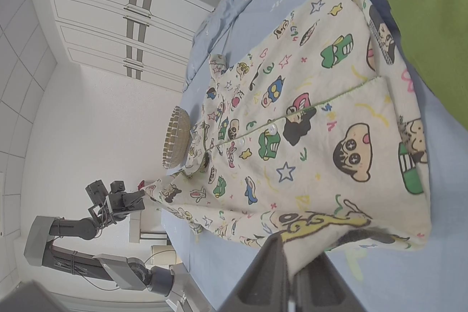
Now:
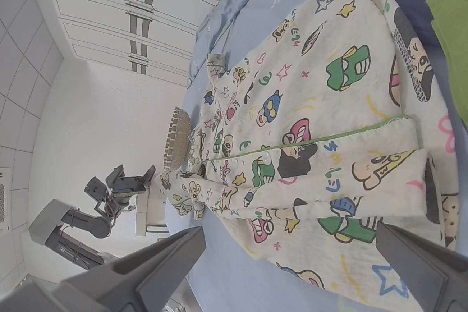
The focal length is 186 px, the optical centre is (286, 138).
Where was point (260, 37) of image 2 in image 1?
[261, 36]
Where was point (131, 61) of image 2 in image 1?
[126, 66]
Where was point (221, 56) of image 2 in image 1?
[222, 56]
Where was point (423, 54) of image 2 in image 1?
[388, 33]
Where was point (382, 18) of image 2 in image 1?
[361, 13]
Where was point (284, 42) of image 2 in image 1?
[285, 38]
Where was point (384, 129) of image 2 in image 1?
[364, 86]
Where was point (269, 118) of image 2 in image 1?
[273, 99]
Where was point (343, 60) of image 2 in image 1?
[334, 46]
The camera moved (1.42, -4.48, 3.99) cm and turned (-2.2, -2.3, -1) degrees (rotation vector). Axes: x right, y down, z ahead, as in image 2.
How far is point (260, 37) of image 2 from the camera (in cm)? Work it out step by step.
In image 1: (261, 36)
Lens distortion: too large to triangulate
Depth ≈ 34.0 cm
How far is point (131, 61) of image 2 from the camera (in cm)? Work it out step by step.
In image 1: (126, 66)
Lens distortion: too large to triangulate
Depth ≈ 167.4 cm
